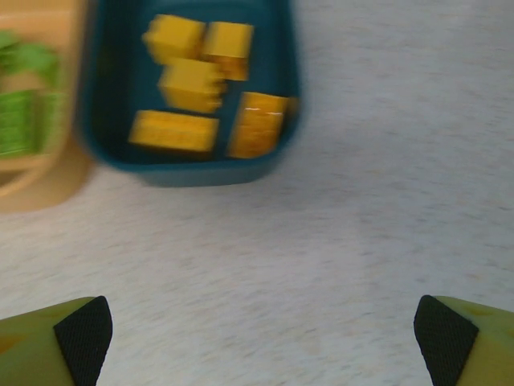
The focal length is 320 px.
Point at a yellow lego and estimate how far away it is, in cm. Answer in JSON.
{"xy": [229, 39], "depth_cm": 28.1}
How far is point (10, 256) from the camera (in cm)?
25.3
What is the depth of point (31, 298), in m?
0.242
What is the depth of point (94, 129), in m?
0.231
